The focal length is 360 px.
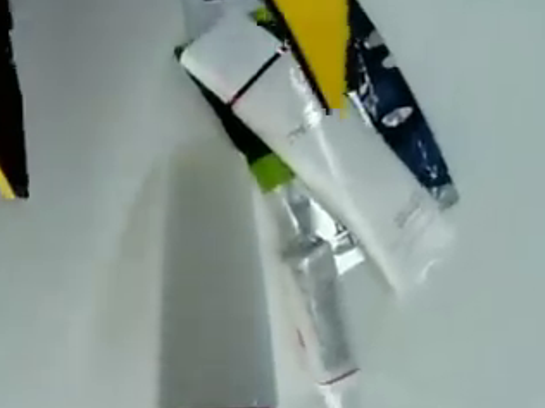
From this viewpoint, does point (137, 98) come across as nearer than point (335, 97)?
No

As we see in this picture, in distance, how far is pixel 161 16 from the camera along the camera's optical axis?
182mm

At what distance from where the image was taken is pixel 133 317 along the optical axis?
19.1 cm

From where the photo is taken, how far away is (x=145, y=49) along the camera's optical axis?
182 mm

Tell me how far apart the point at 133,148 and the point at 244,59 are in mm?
75

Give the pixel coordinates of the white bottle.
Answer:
(216, 305)

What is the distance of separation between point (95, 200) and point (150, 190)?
0.103 ft

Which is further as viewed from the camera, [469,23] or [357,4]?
[469,23]

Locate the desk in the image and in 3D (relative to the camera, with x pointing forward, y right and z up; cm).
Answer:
[59,305], at (18.0, -12.5, -5.5)

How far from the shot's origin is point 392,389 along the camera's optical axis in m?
0.232

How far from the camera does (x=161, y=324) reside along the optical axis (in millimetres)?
194

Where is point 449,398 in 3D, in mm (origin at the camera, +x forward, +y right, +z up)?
(247, 156, -152)

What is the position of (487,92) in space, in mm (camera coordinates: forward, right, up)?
(229, 160, 92)

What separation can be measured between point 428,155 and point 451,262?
76 millimetres

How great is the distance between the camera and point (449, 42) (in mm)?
220

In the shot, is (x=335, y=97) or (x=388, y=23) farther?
(x=388, y=23)

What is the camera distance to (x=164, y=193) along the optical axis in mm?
190

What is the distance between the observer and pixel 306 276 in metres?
0.178

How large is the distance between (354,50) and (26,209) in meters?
0.212
